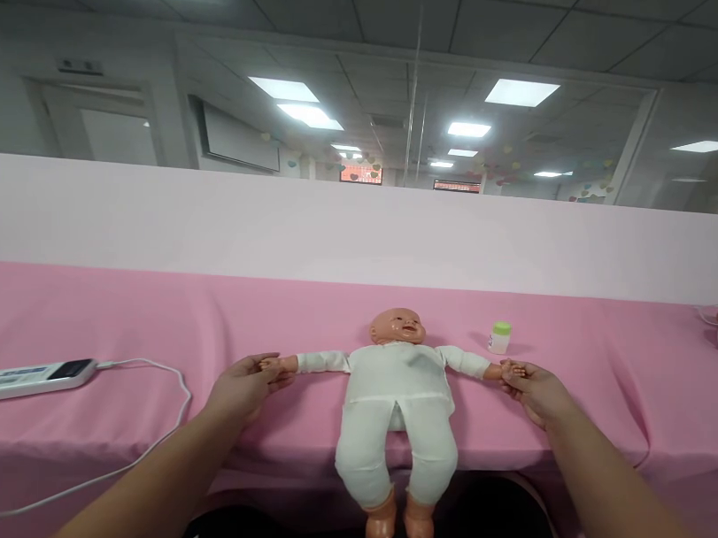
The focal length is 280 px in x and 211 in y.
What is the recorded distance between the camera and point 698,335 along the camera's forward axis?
671 millimetres

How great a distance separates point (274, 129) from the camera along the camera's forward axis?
426.9cm

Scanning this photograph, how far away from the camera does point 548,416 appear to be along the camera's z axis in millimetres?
343

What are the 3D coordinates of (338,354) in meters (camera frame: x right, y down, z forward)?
(-0.035, 0.219, 0.561)

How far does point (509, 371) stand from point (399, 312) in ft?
0.877

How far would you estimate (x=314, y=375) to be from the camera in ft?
1.793

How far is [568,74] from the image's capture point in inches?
69.61

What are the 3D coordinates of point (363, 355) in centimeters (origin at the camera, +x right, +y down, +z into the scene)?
(1.1, 21.8, 54.4)

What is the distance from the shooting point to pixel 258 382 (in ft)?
1.479

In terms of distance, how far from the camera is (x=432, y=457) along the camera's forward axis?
0.333 meters

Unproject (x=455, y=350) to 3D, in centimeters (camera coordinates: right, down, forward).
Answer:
(18.6, 21.1, 51.7)

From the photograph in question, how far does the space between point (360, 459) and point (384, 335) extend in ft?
0.858

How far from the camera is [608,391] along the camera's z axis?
1.430 ft

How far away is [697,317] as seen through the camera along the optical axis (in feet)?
2.664

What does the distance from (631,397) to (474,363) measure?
1.008 feet
